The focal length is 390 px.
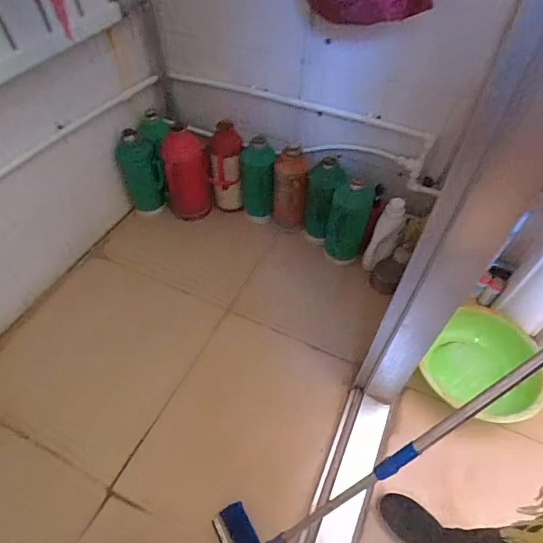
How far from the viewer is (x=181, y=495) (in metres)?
1.052

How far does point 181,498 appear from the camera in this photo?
104.9cm

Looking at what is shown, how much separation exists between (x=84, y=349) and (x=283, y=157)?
95.2 cm

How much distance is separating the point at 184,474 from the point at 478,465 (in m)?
0.790

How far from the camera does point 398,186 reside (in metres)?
1.304

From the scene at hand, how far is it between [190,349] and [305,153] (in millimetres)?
818

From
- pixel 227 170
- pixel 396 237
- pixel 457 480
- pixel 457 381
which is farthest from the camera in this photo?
pixel 227 170

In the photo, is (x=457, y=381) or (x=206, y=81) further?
(x=206, y=81)

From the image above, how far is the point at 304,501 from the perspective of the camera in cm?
101.3

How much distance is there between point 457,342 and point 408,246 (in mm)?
348

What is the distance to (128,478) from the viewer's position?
1.044m

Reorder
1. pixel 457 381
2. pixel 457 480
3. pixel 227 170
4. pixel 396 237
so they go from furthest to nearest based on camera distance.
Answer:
pixel 227 170 > pixel 396 237 > pixel 457 381 > pixel 457 480

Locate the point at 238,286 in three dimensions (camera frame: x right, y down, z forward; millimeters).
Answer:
(-116, 53, 1372)

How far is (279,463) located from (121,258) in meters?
0.924

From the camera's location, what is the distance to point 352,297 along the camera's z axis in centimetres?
134.9

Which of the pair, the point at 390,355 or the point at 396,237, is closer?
the point at 390,355

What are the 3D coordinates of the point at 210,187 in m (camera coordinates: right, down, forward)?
(-0.243, -0.333, 1.554)

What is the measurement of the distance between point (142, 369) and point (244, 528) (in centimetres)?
66.2

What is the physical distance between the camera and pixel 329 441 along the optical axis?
1.092 metres

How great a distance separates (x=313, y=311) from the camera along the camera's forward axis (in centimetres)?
137.0

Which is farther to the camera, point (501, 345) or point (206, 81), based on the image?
point (206, 81)

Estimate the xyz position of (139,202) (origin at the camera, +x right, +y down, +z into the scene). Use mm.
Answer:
(-561, -292, 1651)

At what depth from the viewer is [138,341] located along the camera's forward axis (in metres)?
1.384
